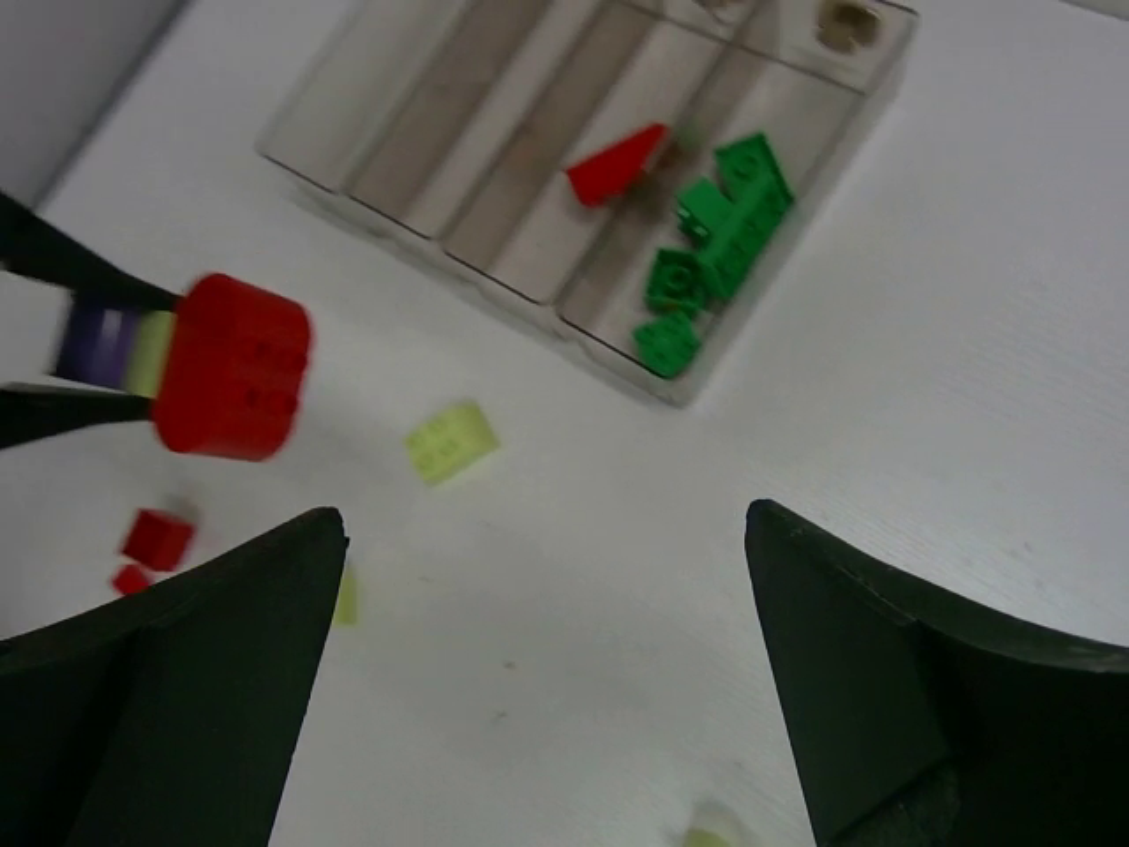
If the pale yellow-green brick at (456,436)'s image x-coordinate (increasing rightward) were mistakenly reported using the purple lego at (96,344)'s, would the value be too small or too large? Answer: too small
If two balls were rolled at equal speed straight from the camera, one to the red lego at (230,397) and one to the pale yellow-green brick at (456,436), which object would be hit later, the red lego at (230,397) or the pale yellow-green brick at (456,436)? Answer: the pale yellow-green brick
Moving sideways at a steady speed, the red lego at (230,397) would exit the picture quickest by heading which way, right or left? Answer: left
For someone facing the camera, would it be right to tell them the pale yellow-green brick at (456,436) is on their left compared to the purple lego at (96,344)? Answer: yes
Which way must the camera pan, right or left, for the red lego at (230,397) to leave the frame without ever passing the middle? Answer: right
